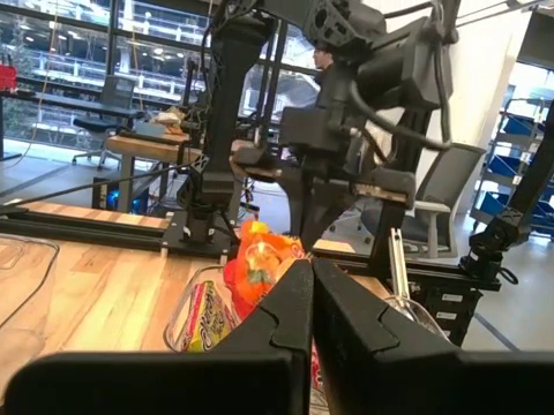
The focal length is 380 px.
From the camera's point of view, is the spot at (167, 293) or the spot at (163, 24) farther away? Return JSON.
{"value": "spot at (163, 24)"}
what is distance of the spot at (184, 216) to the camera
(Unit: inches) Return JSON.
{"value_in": 30.9}
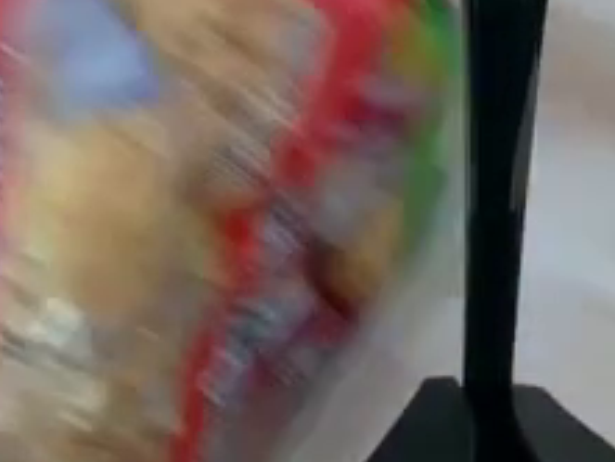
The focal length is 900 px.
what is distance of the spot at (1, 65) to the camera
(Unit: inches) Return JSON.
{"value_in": 6.3}
